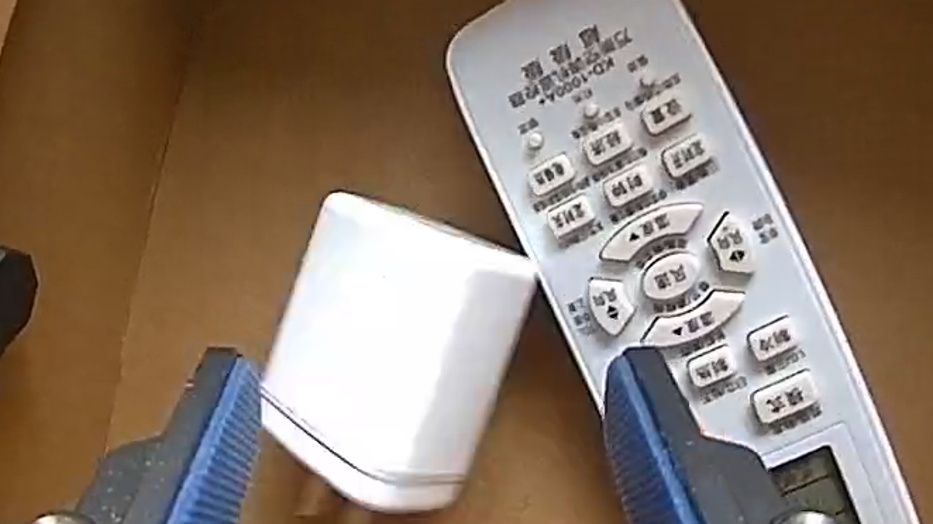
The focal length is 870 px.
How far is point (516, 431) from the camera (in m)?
0.175
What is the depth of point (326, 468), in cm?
14.8
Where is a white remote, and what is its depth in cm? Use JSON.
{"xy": [651, 220], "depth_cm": 15.2}
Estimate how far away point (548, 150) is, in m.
0.159
